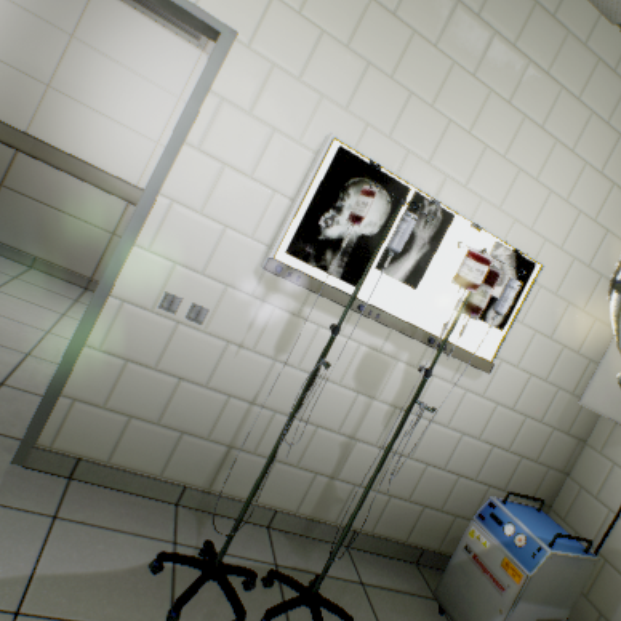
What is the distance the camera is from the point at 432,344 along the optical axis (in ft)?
8.81

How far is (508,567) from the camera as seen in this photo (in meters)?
2.40

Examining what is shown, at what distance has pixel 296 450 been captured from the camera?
280 cm

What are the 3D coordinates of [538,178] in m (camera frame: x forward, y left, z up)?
(2.70, -1.28, 0.74)

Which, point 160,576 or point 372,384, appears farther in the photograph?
point 372,384

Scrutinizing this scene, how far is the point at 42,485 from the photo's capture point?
2.44 m

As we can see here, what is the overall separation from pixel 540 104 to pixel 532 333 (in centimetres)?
131

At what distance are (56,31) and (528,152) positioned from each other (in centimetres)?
440

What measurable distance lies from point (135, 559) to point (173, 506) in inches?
17.5

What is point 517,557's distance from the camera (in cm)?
239

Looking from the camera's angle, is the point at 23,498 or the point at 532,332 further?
the point at 532,332

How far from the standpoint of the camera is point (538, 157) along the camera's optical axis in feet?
8.75

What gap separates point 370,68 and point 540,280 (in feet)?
5.01

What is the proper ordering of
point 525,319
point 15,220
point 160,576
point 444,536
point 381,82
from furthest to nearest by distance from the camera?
point 15,220, point 444,536, point 525,319, point 381,82, point 160,576

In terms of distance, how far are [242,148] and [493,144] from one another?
131 centimetres

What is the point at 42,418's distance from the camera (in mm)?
2471

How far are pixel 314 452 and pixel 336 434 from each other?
5.9 inches

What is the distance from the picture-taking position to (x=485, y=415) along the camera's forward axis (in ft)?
9.88

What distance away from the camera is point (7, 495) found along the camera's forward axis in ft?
7.54

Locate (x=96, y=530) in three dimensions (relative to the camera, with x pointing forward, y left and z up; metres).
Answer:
(2.31, 0.87, -0.91)

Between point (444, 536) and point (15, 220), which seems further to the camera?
point (15, 220)

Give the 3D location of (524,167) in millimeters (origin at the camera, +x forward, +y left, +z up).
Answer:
(2663, -1184, 792)

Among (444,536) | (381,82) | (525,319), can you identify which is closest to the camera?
(381,82)
